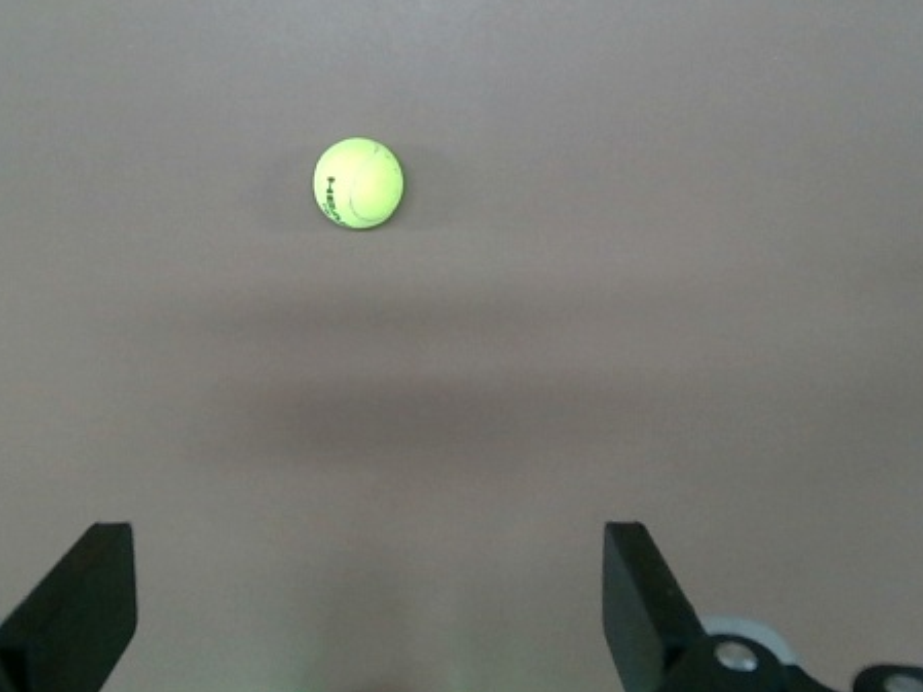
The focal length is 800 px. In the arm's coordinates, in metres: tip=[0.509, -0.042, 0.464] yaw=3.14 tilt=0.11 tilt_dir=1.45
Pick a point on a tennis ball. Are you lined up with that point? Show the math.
Tennis ball: pixel (358, 173)
Where the gripper would land: (416, 197)
Gap right in the image ≈ -0.039 m
Gap up in the image ≈ 0.027 m
Image right, in the arm's axes = (cos(yaw), sin(yaw)) = (cos(3.14), sin(3.14)) = (-1.000, 0.002)
Image up, in the arm's axes = (-sin(yaw), cos(yaw)) = (-0.002, -1.000)
Move = gap right × image right + gap up × image up = -0.039 × (-1.000, 0.002) + 0.027 × (-0.002, -1.000) = (0.039, -0.027) m
New position = tip + move = (0.509, -0.042) + (0.039, -0.027) = (0.548, -0.069) m
Length of the move = √(0.039² + (-0.027)²) = 0.047 m
Lined up (within 0.02 m)? 0.047 ≥ 0.02, so no
